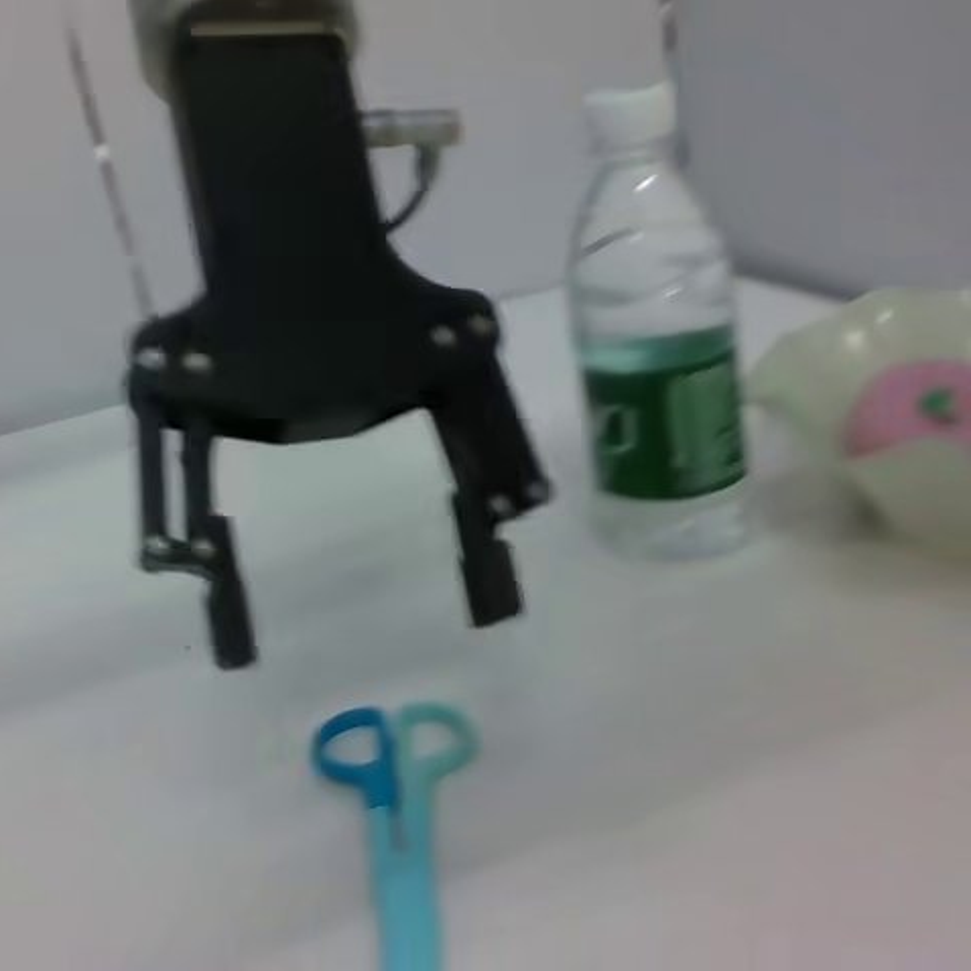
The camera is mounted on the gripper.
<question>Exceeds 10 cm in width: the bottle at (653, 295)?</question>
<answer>no</answer>
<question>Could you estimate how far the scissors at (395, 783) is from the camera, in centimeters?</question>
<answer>Somewhere near 37 cm.</answer>
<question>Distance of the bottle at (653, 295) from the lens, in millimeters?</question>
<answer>Estimated at 439 mm.</answer>
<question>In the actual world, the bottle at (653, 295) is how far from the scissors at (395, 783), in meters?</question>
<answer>I'd say 0.20 m.</answer>
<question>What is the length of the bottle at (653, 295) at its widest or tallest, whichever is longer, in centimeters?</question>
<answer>I make the bottle at (653, 295) about 17 cm.</answer>
